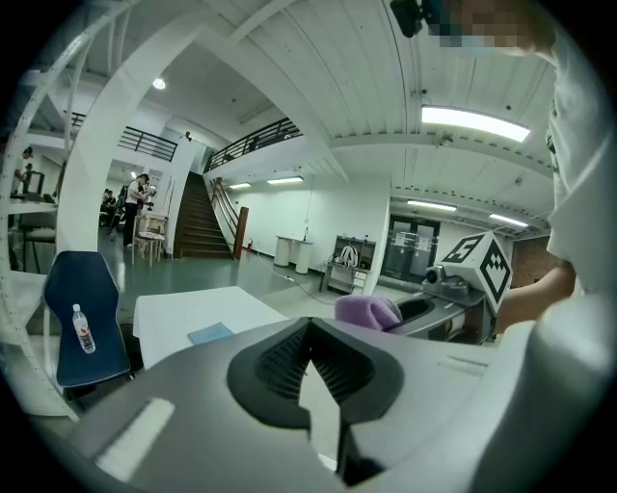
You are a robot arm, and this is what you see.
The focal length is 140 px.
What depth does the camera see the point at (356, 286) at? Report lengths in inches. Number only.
104.7

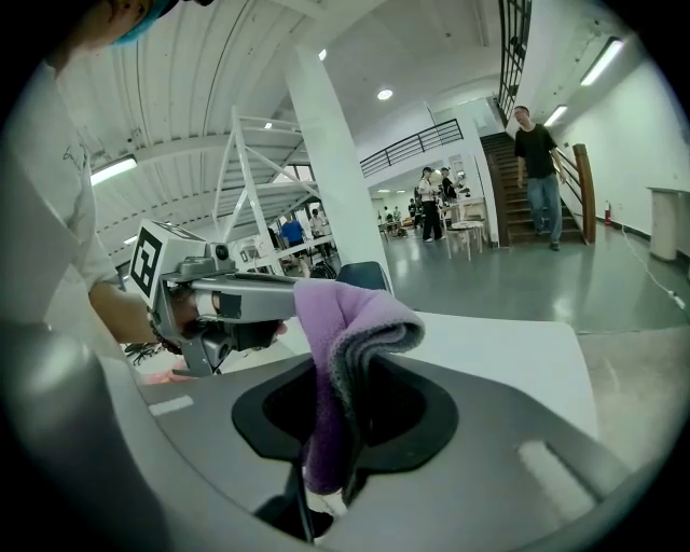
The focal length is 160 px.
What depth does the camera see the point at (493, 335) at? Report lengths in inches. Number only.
14.0

